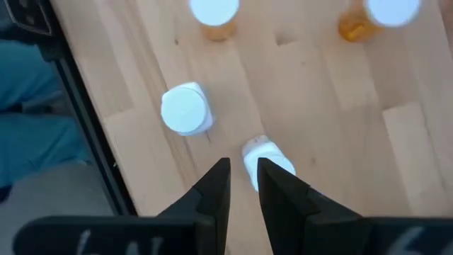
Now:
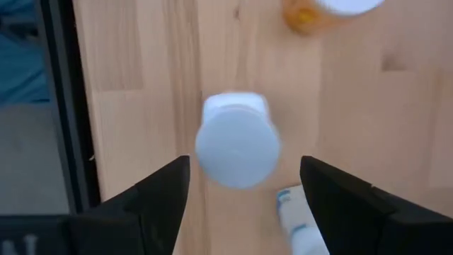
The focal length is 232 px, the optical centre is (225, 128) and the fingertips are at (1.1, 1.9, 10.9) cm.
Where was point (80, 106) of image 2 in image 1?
[98, 130]
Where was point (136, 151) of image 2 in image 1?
[142, 151]
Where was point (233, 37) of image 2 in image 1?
[179, 57]
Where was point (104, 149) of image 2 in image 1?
[121, 157]
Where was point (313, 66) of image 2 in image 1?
[234, 58]
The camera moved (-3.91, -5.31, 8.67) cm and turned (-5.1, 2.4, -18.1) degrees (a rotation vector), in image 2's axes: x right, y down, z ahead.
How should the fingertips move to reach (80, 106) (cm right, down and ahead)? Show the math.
Match in image 1: (98, 130)
Lens distortion: small
Without the rotation = (98, 130) rotated by (5.1, -2.4, 18.1) degrees = (93, 67)
Disparity in y = 67 - 106 = -39 px
Pixels from centre = 67 - 128 = -61 px
Depth = (focal length * move down - pixels from centre * move ahead) / disparity = (232 * (-5.31) - (-61) * 8.67) / (-39) = (-1231.92 - (-528.87)) / (-39) = -703.05 / (-39) = 18.0 cm
Right of the camera ≈ -11.4 cm
Down from the camera ≈ -1.7 cm
From the fingertips = (right, down, depth) - fingertips = (-11.4, -1.7, 18.0) - (1.1, 1.9, 10.9) = (-12.5, -3.6, 7.1) cm
Would closing now pinch that exact spot? no
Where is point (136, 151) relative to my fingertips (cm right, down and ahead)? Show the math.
Match in image 1: (142, 151)
Lens distortion: small
Without the rotation = (142, 151) rotated by (5.1, -2.4, 18.1) degrees = (131, 102)
Disparity in y = 102 - 151 = -49 px
Pixels from centre = 102 - 128 = -26 px
Depth = (focal length * move down - pixels from centre * move ahead) / disparity = (232 * (-5.31) - (-26) * 8.67) / (-49) = (-1231.92 - (-225.42)) / (-49) = -1006.5 / (-49) = 20.5 cm
Right of the camera = (x - centre x) * depth / focal length = (136 - 225) * 20.5 / 232 = -7.9 cm
Down from the camera = (y - centre y) * depth / focal length = (151 - 128) * 20.5 / 232 = 2.0 cm
From the fingertips = (right, down, depth) - fingertips = (-7.9, 2.0, 20.5) - (1.1, 1.9, 10.9) = (-9.0, 0.1, 9.6) cm
Would closing now pinch that exact spot? no
